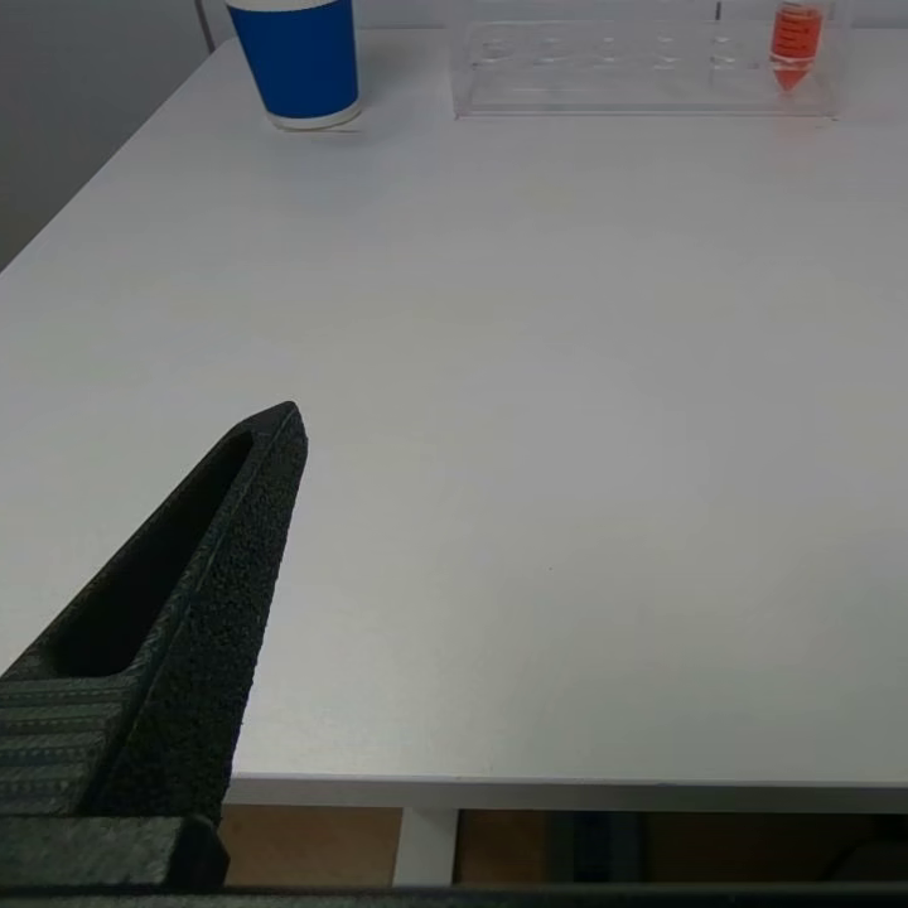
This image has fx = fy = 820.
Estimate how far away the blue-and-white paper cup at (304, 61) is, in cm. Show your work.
True size ≈ 6.1 cm
Edge pixels: (250, 66), (354, 58)
Size in pixels = √((354 − 250)² + (66 − 58)²) = 104 px
Depth = focal length × true size / size in pixels = 820 × 6.1 / 104 = 48.1 cm
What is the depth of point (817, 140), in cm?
49.5
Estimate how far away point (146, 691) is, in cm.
7.3
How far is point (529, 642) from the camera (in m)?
0.240
